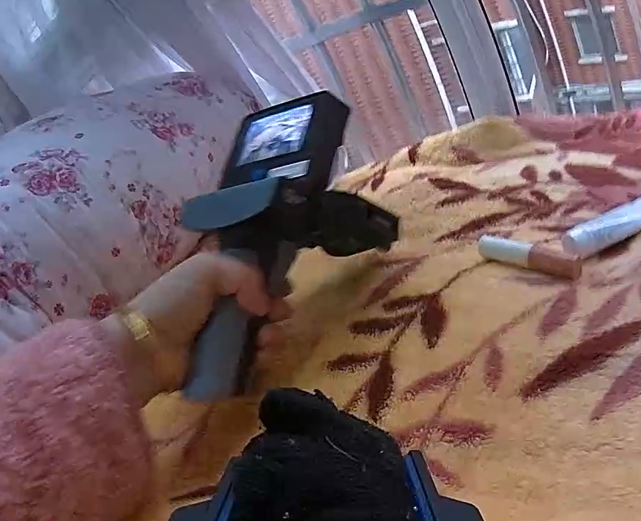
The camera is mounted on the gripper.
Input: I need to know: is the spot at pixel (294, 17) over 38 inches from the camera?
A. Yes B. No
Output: B
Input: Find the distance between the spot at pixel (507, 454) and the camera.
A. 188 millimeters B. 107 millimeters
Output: A
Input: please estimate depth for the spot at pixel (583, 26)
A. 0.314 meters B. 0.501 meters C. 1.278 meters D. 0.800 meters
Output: B
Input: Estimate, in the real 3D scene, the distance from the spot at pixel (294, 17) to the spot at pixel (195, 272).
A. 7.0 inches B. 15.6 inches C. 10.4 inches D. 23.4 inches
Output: D
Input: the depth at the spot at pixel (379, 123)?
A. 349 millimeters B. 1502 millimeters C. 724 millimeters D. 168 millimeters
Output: C
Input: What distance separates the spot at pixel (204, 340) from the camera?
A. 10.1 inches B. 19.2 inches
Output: A
